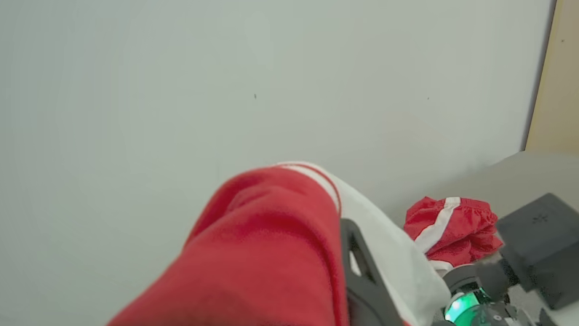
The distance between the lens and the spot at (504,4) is 112.9cm.
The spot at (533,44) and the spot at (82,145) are 158.5cm apart.
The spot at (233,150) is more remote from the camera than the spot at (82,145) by 14.3cm.
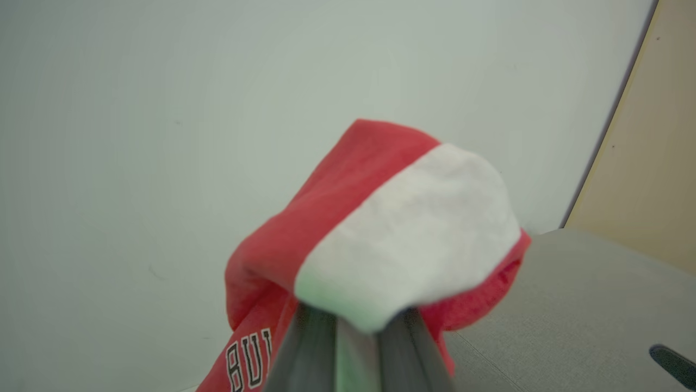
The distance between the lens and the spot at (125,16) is 29.7cm.
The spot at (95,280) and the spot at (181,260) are 11.6cm apart.
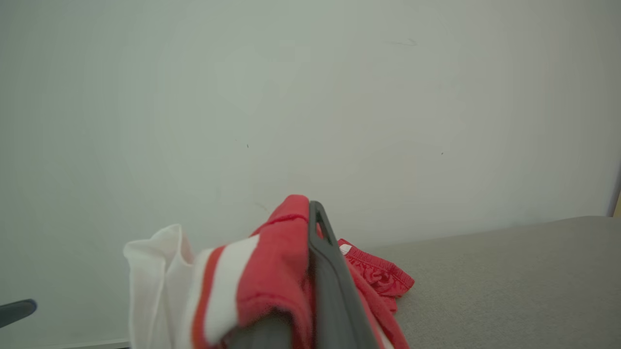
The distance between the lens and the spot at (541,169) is 73.5cm.
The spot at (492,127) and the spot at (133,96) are 94.6cm apart.
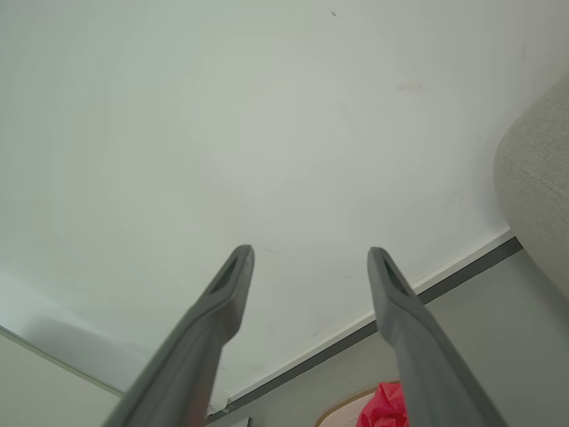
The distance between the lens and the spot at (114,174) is 63.4cm.
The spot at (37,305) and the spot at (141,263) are 43.1cm apart.
